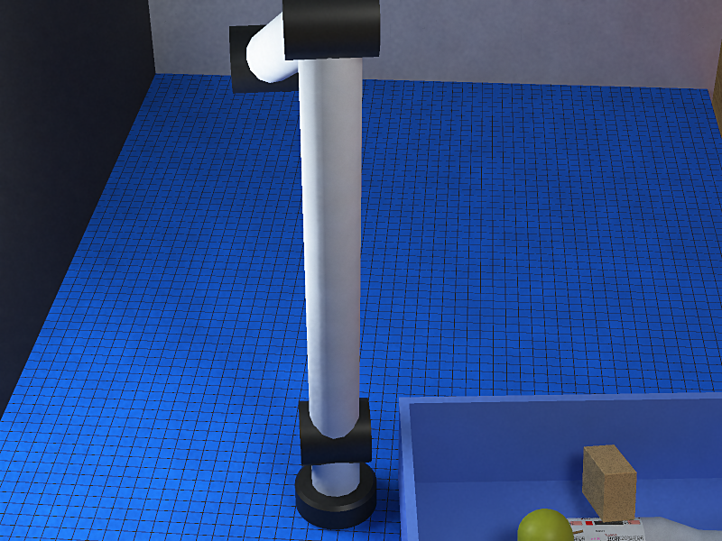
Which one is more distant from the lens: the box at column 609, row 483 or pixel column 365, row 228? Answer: Pixel column 365, row 228.
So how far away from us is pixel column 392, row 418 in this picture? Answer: About 1.63 meters.
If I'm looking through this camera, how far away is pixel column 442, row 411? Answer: About 1.48 meters.
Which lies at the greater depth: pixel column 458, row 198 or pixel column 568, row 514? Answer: Pixel column 458, row 198.
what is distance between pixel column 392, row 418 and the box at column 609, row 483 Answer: About 0.33 meters.
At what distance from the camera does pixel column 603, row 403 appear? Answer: About 1.47 meters.
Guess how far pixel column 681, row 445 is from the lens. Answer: About 1.51 meters.
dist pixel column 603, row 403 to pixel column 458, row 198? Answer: About 0.63 meters.
